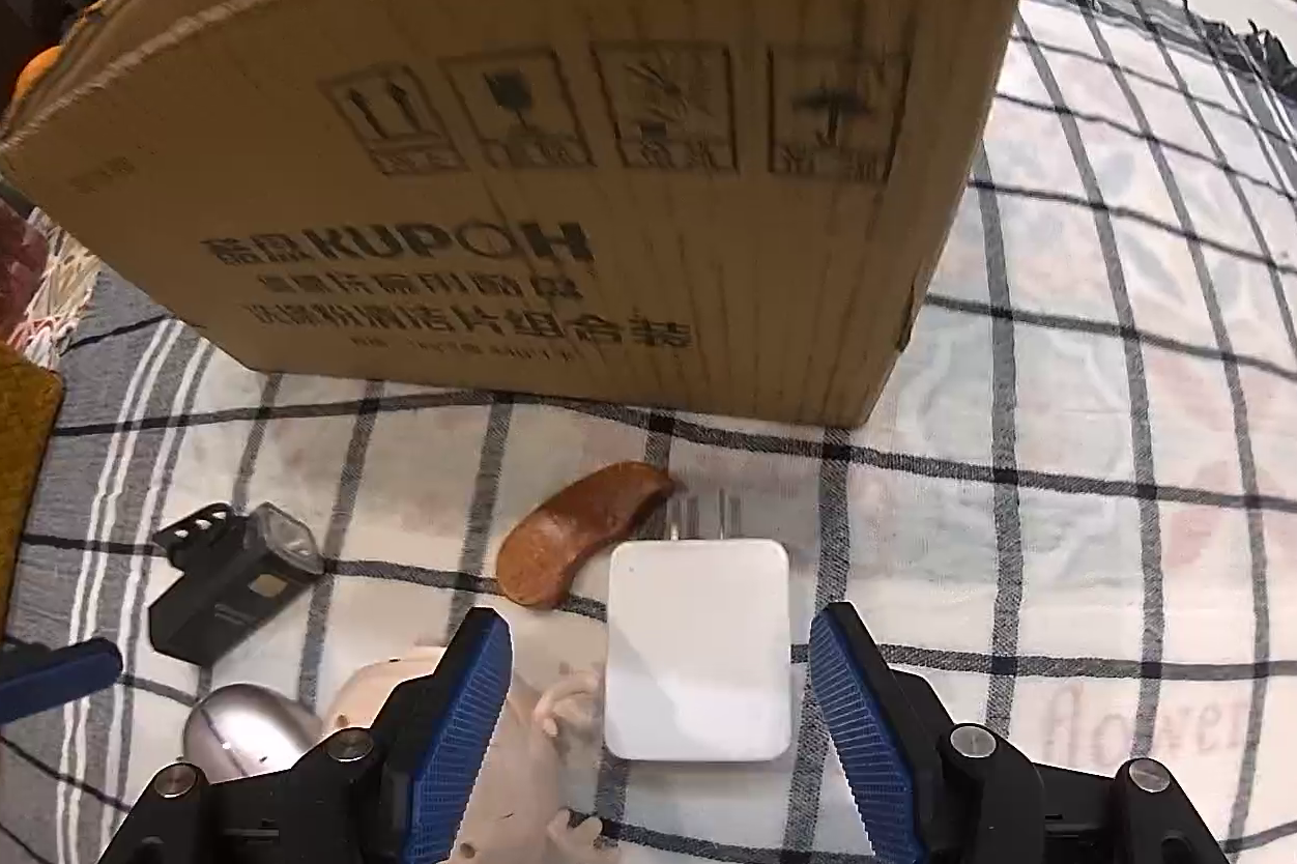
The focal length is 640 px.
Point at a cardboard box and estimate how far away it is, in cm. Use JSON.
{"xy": [598, 80], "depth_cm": 7.2}
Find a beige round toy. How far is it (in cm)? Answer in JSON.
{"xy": [518, 813], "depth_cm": 12.7}
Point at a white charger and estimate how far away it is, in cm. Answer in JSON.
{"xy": [696, 612], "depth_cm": 14.8}
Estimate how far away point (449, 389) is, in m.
0.206
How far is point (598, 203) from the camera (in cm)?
9.8
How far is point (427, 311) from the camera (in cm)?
14.6
